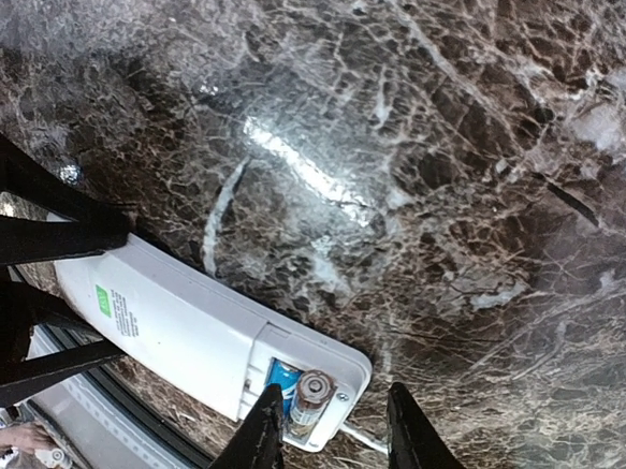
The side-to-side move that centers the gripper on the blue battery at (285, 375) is 0.6 inches to the left.
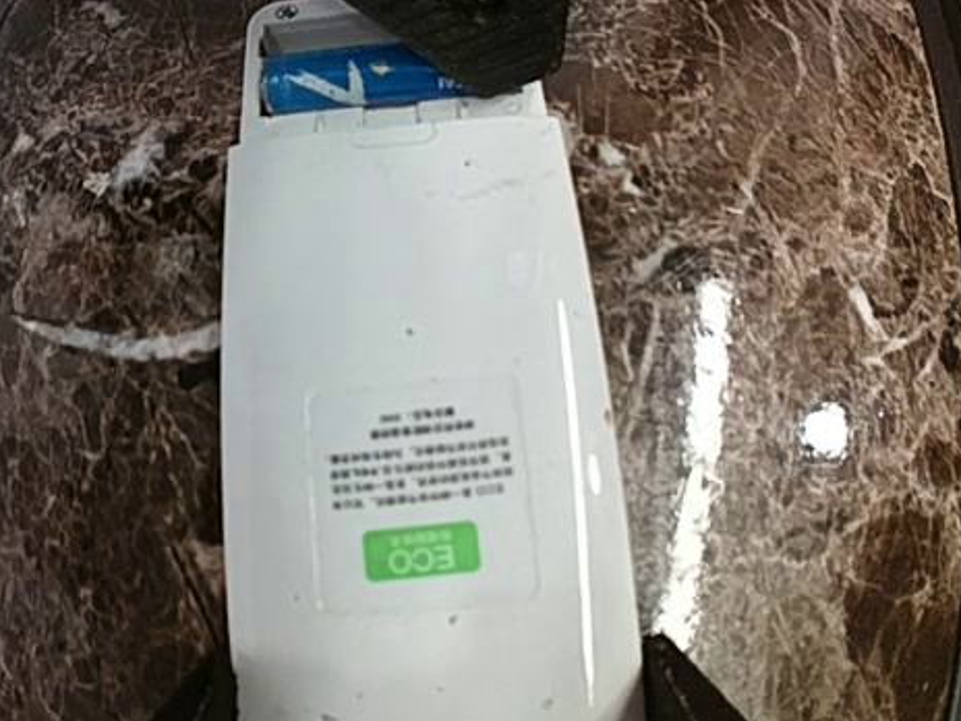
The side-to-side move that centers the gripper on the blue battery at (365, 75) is 0.5 inches to the left.
